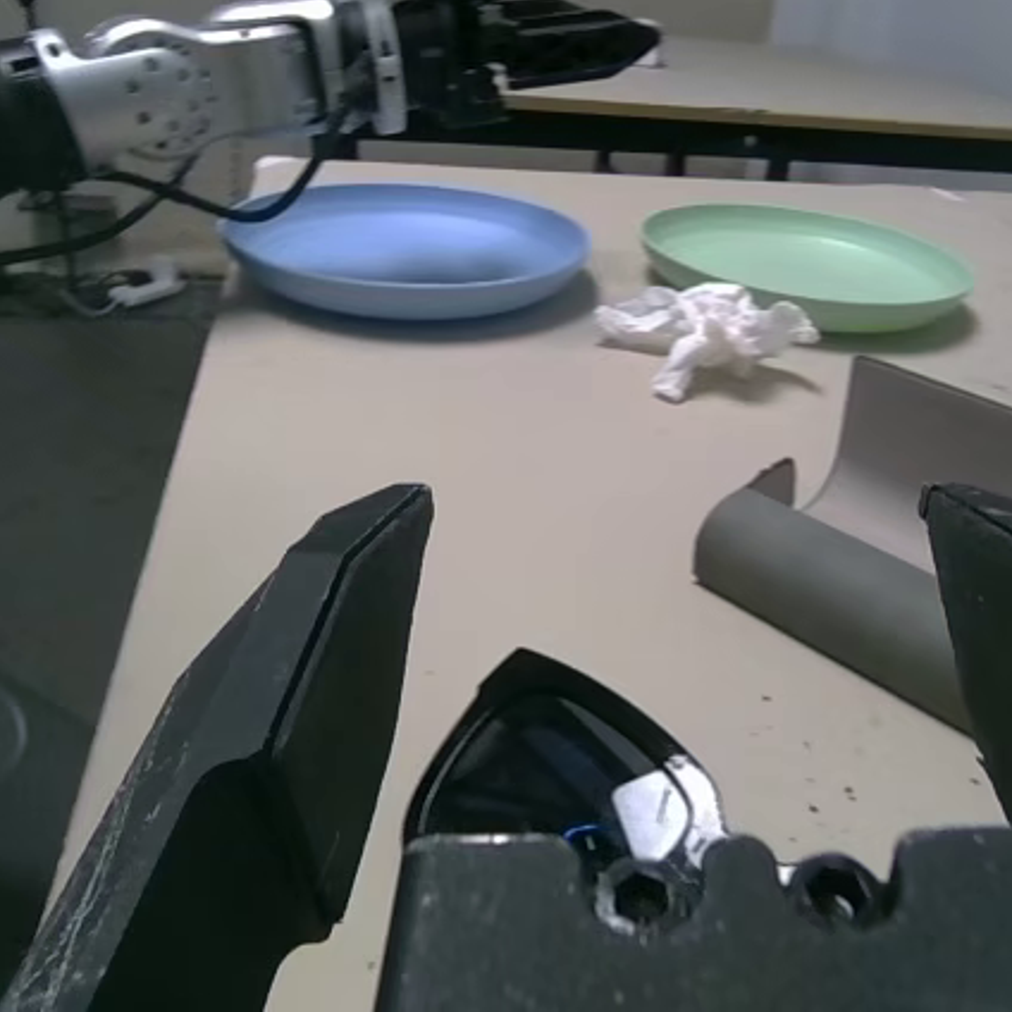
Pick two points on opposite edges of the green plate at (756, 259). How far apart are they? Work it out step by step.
Physical span ≈ 18.2 cm
Opposite edges: (644, 240), (964, 297)
Apparent span = √((964 - 644)² + (297 - 240)²) = 325 px
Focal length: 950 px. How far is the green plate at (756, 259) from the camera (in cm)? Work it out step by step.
Depth = focal length · physical span / apparent span = 950 · 18.2 / 325 = 53.2 cm
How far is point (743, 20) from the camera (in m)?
2.446
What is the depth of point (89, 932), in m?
0.065
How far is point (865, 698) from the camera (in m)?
0.242
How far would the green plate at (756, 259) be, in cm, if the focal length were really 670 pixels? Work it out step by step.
Depth = focal length · physical span / apparent span = 670 · 18.2 / 325 = 37.5 cm
